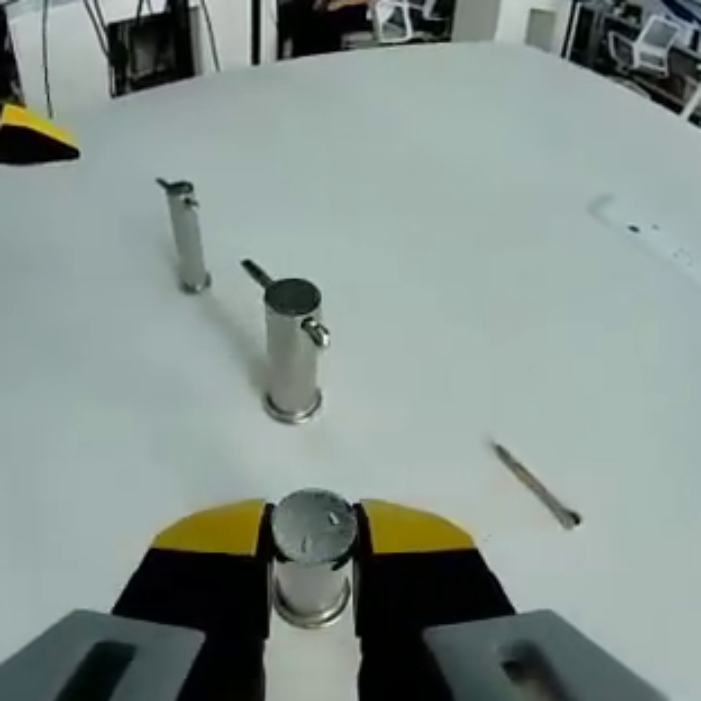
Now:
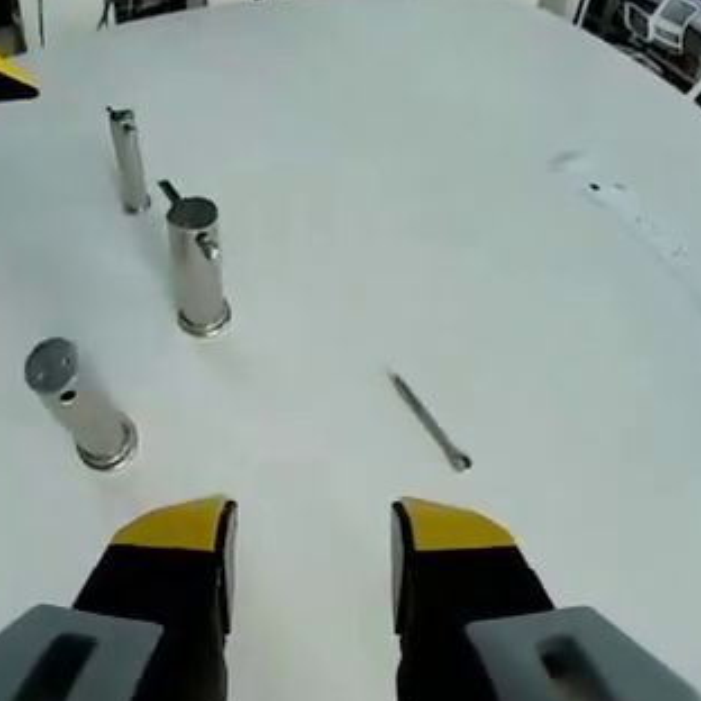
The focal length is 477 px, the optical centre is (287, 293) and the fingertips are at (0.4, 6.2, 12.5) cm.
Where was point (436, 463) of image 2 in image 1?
[545, 524]
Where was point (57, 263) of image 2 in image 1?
[115, 347]
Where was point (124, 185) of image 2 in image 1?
[181, 262]
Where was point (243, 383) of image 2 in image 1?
[343, 467]
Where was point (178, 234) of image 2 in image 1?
[276, 320]
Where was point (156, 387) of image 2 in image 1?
[246, 476]
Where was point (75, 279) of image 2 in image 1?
[137, 364]
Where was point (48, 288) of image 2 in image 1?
[108, 373]
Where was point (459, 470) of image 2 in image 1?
[568, 528]
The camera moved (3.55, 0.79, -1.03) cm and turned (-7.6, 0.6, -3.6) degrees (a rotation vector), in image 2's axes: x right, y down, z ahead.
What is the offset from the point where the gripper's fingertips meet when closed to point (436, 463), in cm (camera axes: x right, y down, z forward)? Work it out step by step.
In image 1: (545, 524)
Lens distortion: too large to triangulate
Estimated depth ≈ 18.2 cm
Right of the camera ≈ 6.1 cm
Down from the camera ≈ 7.1 cm
Offset = (right, down, depth) − fingertips = (6.1, 7.1, 18.2) − (0.4, 6.2, 12.5) = (5.7, 0.9, 5.7) cm
Between the fingers? no
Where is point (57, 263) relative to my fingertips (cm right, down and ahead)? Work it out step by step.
In image 1: (115, 347)
Lens distortion: too large to triangulate
Estimated depth ≈ 23.8 cm
Right of the camera ≈ -12.6 cm
Down from the camera ≈ -1.6 cm
Offset = (right, down, depth) − fingertips = (-12.6, -1.6, 23.8) − (0.4, 6.2, 12.5) = (-13.0, -7.8, 11.3) cm
Between the fingers? no
